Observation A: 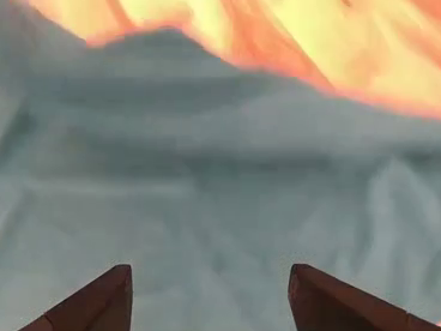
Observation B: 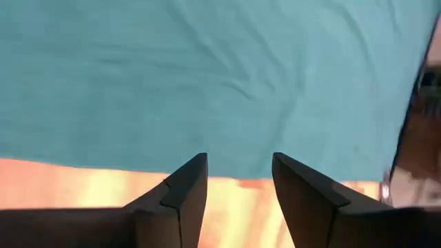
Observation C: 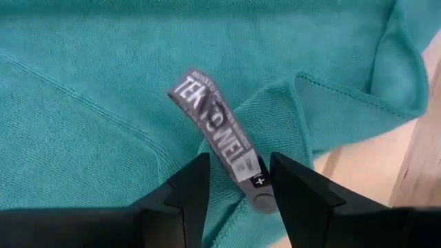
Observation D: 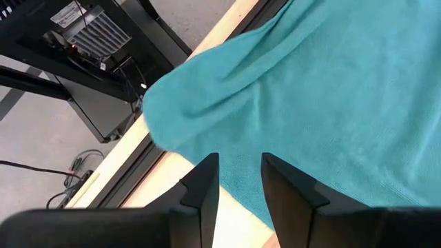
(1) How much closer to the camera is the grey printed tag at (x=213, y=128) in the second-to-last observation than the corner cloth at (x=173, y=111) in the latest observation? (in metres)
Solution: 0.109 m
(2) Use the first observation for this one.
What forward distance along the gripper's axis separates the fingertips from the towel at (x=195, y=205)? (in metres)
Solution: ~0.171 m
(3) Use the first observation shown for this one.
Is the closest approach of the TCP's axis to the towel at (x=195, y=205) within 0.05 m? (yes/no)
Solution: yes
